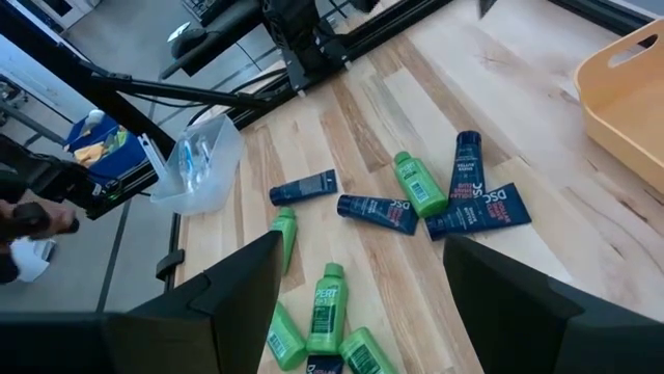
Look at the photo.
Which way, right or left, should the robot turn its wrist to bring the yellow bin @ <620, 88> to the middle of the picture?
Right
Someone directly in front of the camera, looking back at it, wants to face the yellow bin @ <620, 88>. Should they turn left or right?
Left
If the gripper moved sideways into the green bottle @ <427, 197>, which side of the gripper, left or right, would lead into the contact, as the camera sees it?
Right
